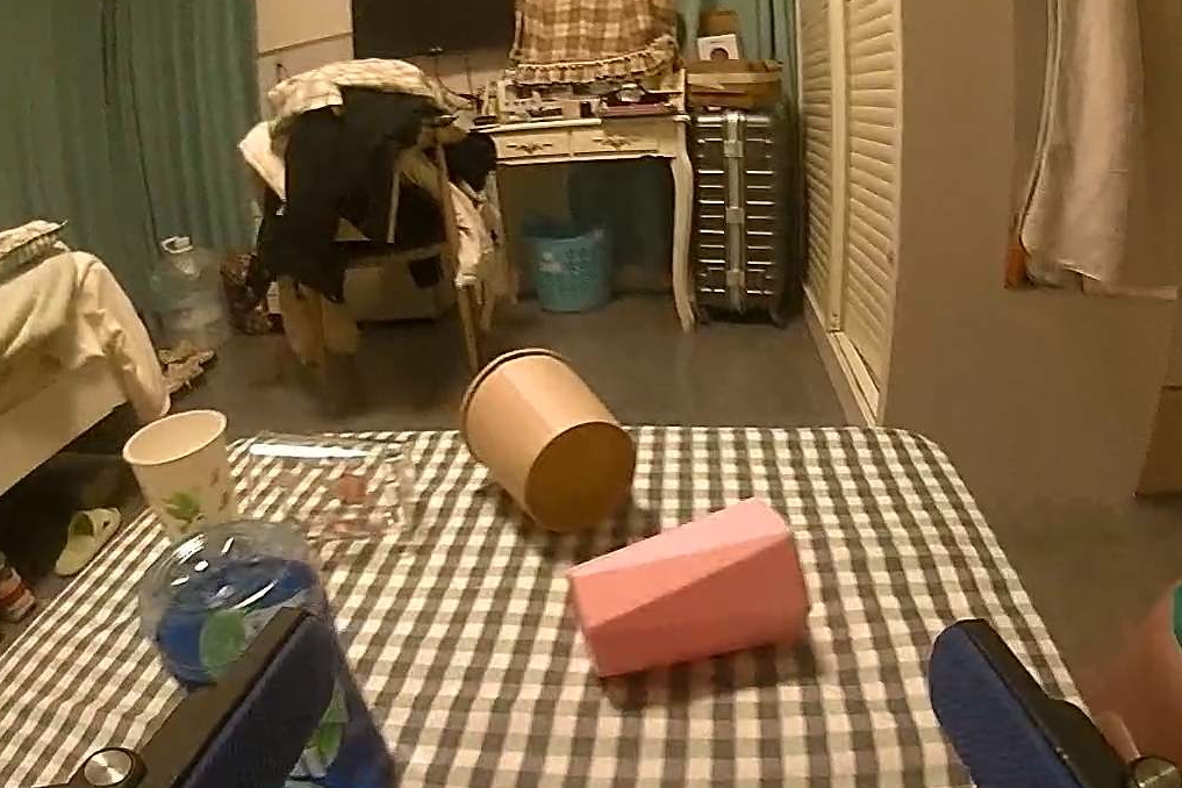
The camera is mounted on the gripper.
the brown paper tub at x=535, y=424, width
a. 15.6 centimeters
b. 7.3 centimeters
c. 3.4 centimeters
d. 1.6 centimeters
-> b. 7.3 centimeters
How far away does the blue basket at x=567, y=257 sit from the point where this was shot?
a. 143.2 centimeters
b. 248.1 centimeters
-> b. 248.1 centimeters
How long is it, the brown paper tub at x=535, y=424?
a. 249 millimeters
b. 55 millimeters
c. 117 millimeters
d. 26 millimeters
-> c. 117 millimeters
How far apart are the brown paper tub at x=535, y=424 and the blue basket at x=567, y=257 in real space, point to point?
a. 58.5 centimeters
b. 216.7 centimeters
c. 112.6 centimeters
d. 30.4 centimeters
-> b. 216.7 centimeters
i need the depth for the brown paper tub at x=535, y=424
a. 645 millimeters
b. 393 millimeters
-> b. 393 millimeters
